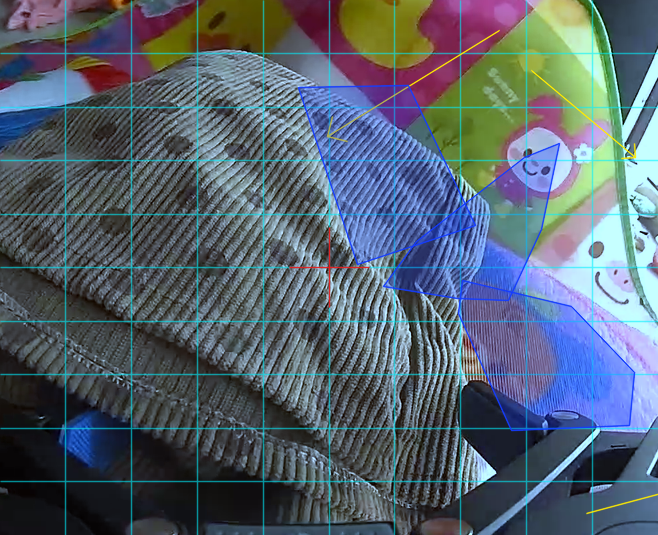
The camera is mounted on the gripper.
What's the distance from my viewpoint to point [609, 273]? Around 0.486 meters.
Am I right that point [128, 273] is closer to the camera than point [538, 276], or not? yes
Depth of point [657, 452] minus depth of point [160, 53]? Looks like -0.563 meters.
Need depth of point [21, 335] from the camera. It's 0.098 meters away.
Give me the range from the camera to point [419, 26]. 0.462 meters, roughly.
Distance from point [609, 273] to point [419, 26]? Approximately 0.330 meters.
